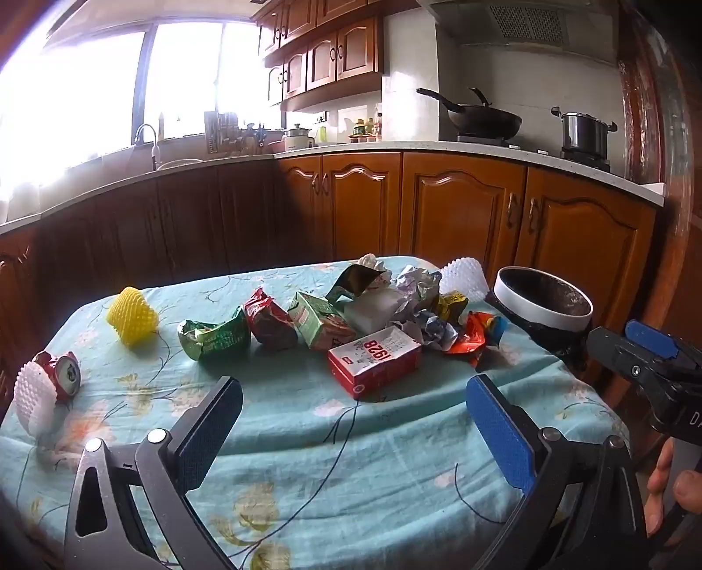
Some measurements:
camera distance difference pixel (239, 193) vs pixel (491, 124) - 582 millimeters
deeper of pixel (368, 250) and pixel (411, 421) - pixel (368, 250)
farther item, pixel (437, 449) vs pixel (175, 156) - pixel (175, 156)
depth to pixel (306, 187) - 1317 millimeters
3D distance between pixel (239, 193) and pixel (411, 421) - 1522 millimeters
